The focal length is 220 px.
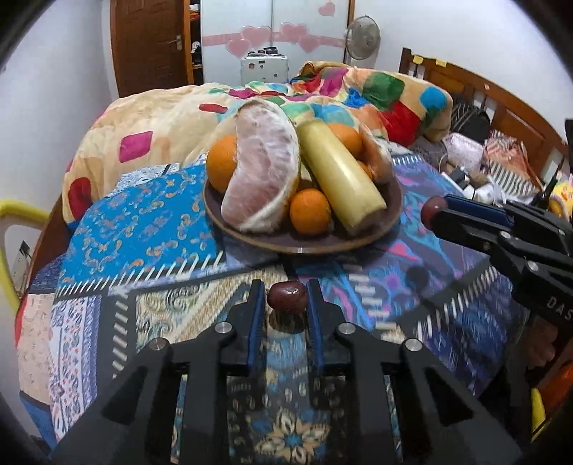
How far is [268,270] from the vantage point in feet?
0.513

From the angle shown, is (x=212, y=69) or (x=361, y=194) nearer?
(x=361, y=194)

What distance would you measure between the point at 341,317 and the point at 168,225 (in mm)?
174

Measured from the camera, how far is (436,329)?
0.378 ft

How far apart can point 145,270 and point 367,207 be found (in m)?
0.176

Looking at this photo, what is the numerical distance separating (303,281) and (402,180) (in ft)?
0.634

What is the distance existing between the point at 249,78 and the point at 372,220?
65.91 inches

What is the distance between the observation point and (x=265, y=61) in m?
1.263

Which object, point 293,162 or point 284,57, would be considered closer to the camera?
point 293,162

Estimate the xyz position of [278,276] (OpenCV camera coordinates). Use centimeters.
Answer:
(-0.6, 3.2, 15.3)

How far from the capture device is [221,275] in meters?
0.153

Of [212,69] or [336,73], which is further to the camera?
[212,69]

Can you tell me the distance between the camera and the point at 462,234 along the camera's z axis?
0.308 feet

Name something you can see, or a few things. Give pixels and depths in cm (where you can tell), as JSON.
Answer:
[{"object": "crumpled colourful blanket", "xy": [358, 93], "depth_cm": 64.4}, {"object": "yellow rail", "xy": [18, 214]}, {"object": "brown plate", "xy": [250, 233], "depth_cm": 15.8}, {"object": "small dark red fruit", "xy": [287, 302], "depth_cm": 11.0}, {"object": "yellow cylinder-shaped fruit", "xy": [340, 175], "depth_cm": 15.2}, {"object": "wooden headboard", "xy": [483, 96]}]

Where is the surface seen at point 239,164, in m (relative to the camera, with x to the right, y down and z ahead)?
(-0.035, -0.049, 0.155)

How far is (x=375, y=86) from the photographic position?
1.918 feet

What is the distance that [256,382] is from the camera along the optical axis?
101 millimetres

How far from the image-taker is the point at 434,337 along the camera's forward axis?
0.111 m
